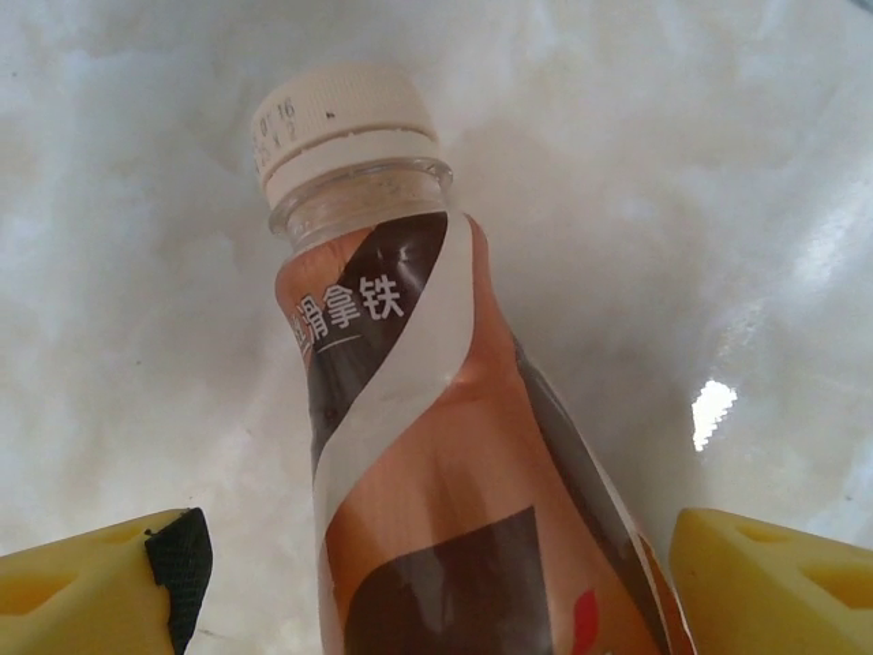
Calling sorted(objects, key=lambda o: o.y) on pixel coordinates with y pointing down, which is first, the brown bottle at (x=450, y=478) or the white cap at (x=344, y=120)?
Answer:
the white cap
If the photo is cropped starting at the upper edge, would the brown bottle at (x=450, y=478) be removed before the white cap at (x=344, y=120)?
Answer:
no
